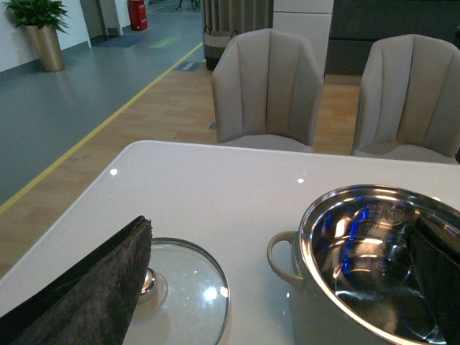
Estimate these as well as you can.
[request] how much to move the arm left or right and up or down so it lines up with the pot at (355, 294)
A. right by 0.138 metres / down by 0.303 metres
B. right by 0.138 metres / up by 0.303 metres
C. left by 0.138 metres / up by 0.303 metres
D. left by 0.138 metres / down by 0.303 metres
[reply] A.
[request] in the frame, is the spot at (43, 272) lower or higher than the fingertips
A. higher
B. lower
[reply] B.
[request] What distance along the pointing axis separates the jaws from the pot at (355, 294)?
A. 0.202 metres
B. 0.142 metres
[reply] A.
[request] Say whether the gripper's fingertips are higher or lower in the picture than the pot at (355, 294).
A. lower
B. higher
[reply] B.
